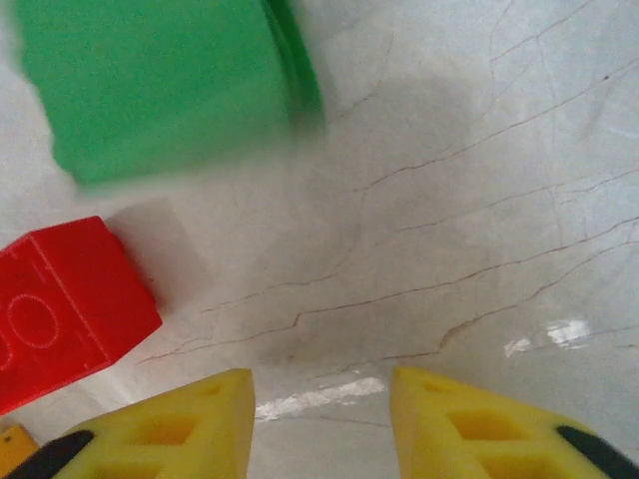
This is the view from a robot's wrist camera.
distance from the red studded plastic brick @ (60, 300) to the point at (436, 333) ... 8.3 cm
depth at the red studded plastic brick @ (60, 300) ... 8.1 cm
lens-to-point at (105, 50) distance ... 8.9 cm
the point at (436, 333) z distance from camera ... 9.1 cm
